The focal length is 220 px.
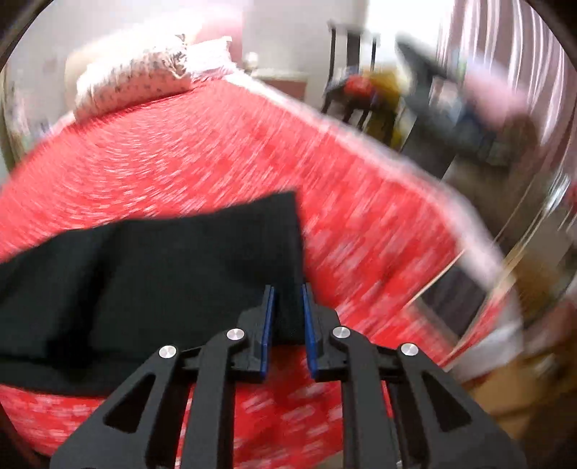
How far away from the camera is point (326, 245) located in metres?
0.216

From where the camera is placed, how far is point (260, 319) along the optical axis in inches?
3.49

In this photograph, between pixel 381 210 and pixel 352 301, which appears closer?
pixel 352 301

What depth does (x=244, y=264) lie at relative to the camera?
17.6cm

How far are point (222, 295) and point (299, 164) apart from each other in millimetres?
261

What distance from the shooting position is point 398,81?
3.305 ft

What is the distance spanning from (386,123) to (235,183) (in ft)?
5.119

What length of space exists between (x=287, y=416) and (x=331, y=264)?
0.451ft

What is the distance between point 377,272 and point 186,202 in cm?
24.8

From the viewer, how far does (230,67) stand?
3.938 ft

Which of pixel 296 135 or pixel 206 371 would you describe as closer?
pixel 206 371

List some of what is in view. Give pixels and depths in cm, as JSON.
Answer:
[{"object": "phone", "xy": [454, 303], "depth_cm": 18.0}, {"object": "bedspread", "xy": [216, 155], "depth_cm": 37.3}]

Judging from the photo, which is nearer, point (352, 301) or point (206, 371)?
point (206, 371)

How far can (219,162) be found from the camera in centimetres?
35.6

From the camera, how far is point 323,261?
20.6 centimetres

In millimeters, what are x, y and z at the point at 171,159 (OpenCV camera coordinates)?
(-220, -142, 361)

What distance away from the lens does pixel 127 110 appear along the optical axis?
71.4cm

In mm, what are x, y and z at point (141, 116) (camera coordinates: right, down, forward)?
(-551, -447, 616)
